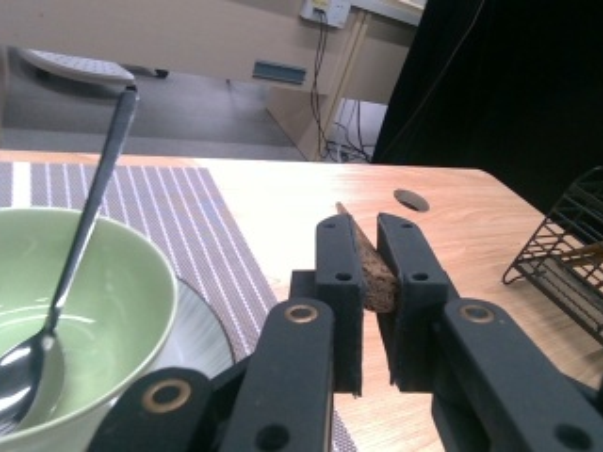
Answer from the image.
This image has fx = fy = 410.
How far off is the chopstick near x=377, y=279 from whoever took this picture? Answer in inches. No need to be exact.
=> 3
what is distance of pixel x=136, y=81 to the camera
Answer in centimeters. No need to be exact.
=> 200
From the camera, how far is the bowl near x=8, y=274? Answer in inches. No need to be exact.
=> 8
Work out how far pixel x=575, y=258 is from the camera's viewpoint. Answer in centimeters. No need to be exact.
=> 40
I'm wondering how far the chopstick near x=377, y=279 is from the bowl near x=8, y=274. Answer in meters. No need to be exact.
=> 0.20
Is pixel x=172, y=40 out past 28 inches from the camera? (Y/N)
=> Y.
